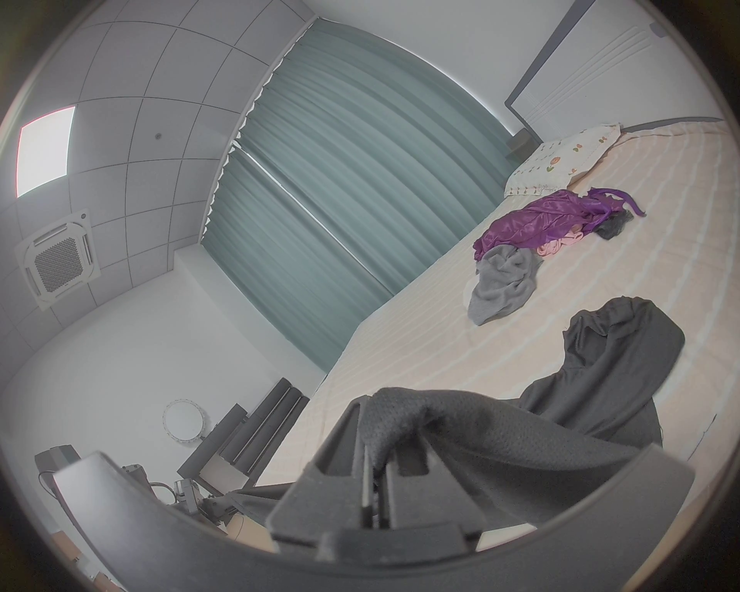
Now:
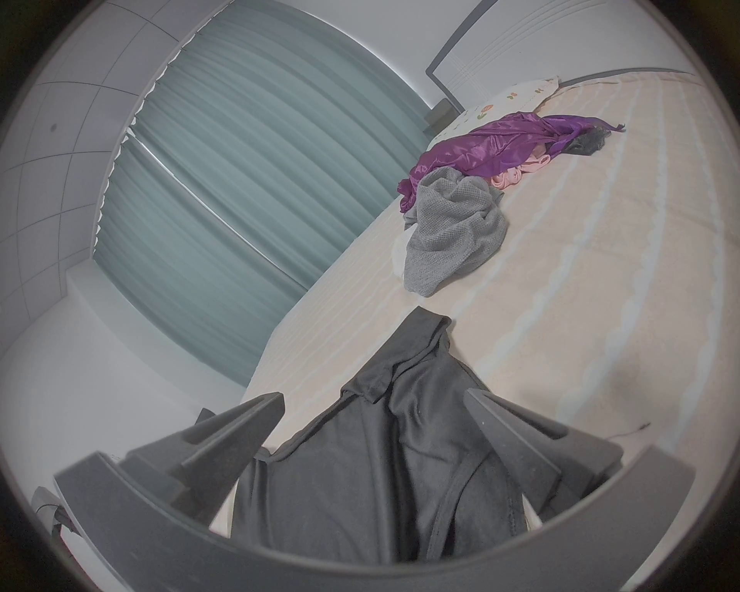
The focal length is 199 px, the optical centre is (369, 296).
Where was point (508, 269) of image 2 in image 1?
[521, 320]
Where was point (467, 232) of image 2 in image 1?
[502, 296]
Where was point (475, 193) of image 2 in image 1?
[513, 270]
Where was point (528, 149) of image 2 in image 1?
[567, 227]
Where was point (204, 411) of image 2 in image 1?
[283, 381]
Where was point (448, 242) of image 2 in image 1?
[493, 298]
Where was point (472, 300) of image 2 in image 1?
[498, 333]
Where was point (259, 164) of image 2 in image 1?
[358, 185]
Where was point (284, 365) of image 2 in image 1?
[374, 353]
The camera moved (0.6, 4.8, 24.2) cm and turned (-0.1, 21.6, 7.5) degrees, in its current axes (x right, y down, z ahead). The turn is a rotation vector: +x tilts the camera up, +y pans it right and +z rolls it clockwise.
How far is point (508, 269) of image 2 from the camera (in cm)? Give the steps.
In image 1: (521, 320)
Lens distortion: too large to triangulate
Depth ≈ 20.0 cm
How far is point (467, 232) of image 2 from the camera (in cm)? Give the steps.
In image 1: (502, 296)
Lens distortion: too large to triangulate
Depth ≈ 21.9 cm
